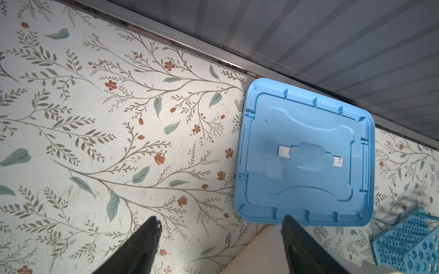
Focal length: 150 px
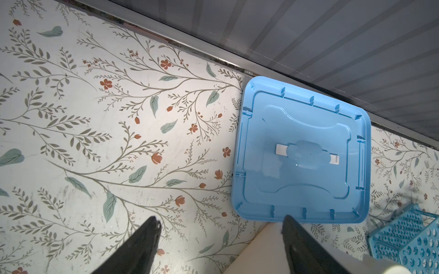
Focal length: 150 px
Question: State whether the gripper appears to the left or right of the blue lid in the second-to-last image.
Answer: Left.

